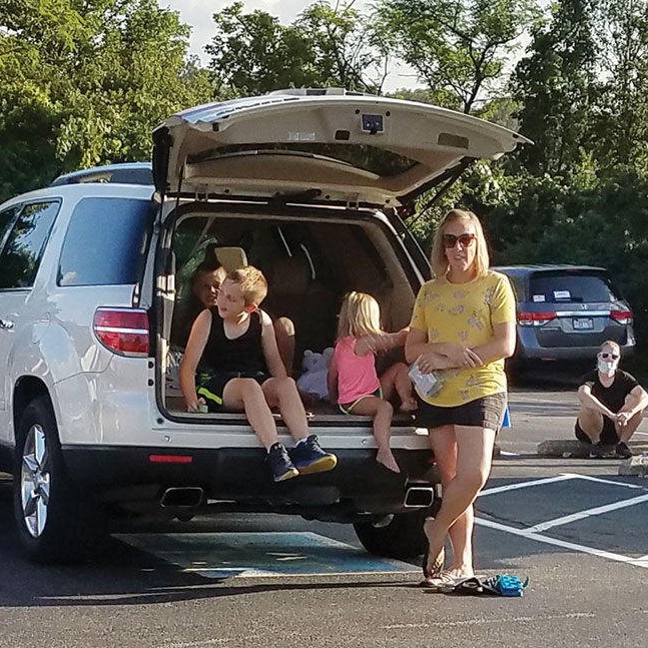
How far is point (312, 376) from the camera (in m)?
7.789
